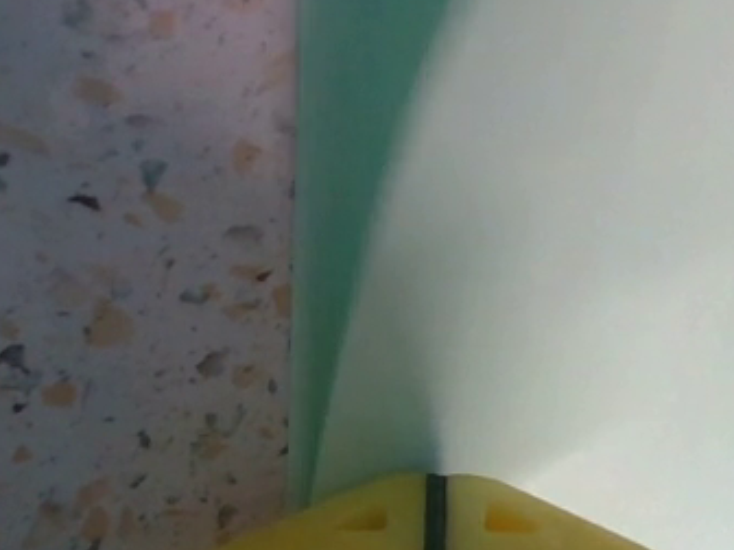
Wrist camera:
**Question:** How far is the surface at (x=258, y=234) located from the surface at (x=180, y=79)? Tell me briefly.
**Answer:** Looks like 1.5 cm.

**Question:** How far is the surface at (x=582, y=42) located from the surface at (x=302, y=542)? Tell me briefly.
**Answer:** Looks like 5.4 cm.

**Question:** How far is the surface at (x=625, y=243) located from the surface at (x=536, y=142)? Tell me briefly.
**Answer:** Looks like 1.9 cm.

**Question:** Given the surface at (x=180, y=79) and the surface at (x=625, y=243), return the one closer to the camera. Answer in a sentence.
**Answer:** The surface at (x=180, y=79) is closer to the camera.

